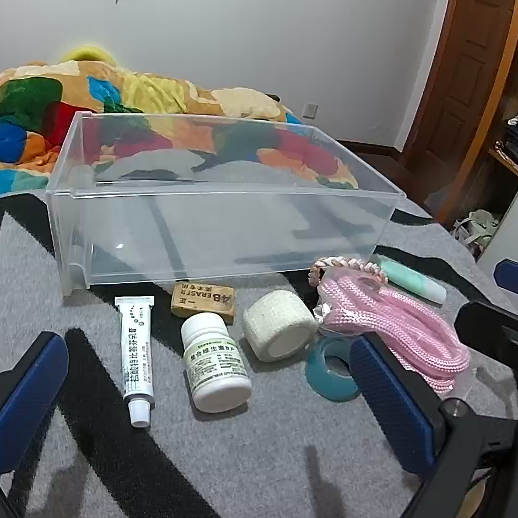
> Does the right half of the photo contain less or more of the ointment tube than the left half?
Less.
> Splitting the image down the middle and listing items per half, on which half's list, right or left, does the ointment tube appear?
Left.
